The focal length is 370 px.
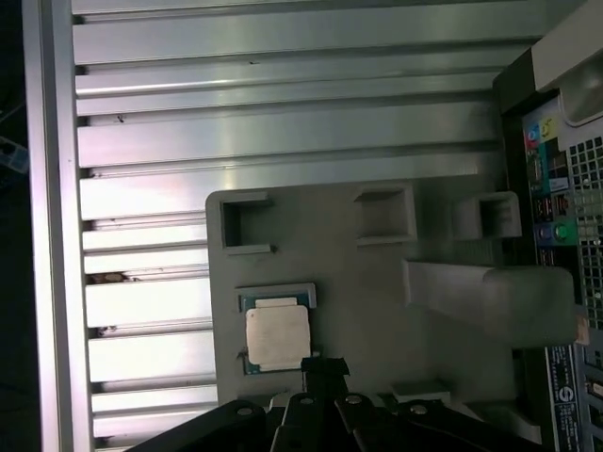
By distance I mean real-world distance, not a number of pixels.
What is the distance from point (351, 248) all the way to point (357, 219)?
21mm

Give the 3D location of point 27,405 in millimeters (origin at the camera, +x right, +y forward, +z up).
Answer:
(-793, 1068, -507)

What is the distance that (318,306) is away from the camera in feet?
0.89

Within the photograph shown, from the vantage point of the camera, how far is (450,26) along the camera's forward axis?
0.952 feet

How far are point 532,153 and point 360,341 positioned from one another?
17.9 centimetres

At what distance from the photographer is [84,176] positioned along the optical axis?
0.28m

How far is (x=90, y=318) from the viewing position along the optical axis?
27.3 centimetres

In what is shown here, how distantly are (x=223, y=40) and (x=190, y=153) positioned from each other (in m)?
0.09

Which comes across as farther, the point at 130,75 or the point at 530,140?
the point at 130,75

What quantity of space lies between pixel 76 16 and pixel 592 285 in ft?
1.33

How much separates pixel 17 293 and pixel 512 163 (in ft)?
4.22

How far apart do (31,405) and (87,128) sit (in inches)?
45.69

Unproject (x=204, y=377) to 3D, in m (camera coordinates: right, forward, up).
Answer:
(-0.071, 0.273, -0.108)

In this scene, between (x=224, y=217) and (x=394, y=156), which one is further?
(x=394, y=156)

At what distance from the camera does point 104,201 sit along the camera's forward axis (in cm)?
27.7

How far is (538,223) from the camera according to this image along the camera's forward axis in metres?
0.26

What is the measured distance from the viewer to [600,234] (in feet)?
0.69

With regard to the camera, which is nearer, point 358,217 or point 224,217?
point 224,217

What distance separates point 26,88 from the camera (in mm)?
280

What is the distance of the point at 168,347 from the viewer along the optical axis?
0.27m

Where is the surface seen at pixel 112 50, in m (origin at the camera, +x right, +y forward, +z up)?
(-0.145, 0.283, 0.138)
